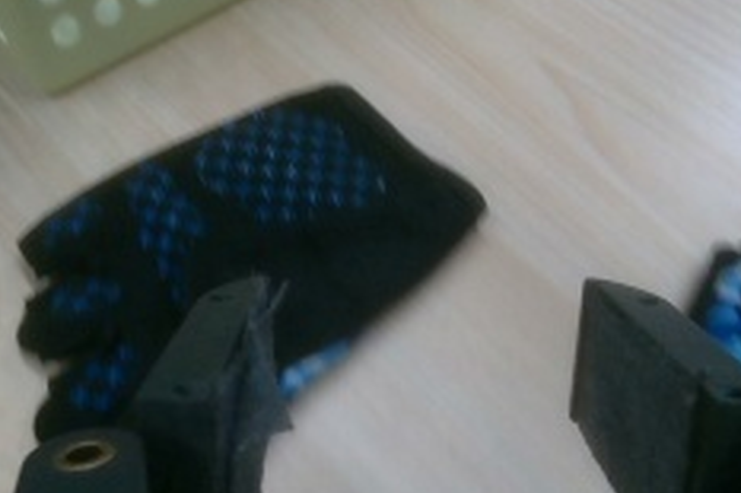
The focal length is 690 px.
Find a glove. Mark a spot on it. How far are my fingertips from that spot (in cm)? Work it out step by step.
Where the fingertips would meet: at (416, 323), depth ≈ 11.2 cm
Glove: at (300, 198), depth ≈ 19.7 cm
Forward = object depth − fingertip depth = 19.7 − 11.2 = 8.5 cm
Right of the fingertips ≈ -2.6 cm
Down from the fingertips ≈ -3.0 cm
Total distance = √(forward² + right² + down²) = √(8.5² + (-2.6)² + (-3.0)²) = 9.4 cm
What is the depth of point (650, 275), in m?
0.201
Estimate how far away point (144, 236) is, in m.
0.186
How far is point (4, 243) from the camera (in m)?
0.195
